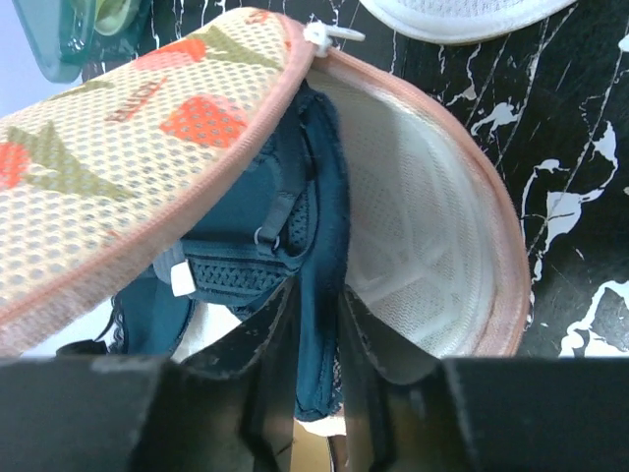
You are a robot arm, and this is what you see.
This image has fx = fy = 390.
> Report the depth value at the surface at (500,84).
16.4 cm.
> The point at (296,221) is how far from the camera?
13.8 cm.
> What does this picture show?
A black gripper is holding a dark blue bra at an open mesh bag with a pink edge and a fruit-like print, on a black surface with white marbling.
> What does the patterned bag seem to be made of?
It seems to be made of mesh fabric.
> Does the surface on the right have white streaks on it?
Yes, white marble-like streaks.
